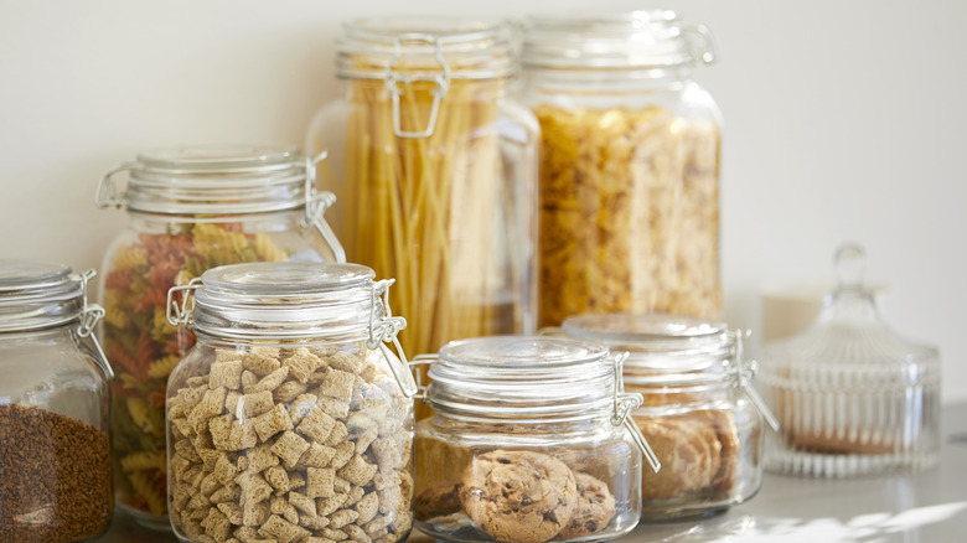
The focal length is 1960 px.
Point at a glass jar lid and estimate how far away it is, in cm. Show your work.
Location: (615, 42)
Endpoints: (523, 45), (712, 40)
Size in pixels = sqrt((712 - 523)^2 + (45 - 40)^2) = 189 px
Real size ≈ 10.4 cm
Distance from the camera = focal length * real size / size in pixels = 1960 * 10.4 / 189 = 107.9 cm
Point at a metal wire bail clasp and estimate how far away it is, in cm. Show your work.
Location: (388, 335)
Endpoints: (373, 283), (407, 397)
Size in pixels = sqrt((407 - 373)^2 + (397 - 283)^2) = 119 px
Real size ≈ 5.4 cm
Distance from the camera = focal length * real size / size in pixels = 1960 * 5.4 / 119 = 88.9 cm
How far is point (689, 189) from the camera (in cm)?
107.2
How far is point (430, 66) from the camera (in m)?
1.013
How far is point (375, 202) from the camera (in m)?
1.013
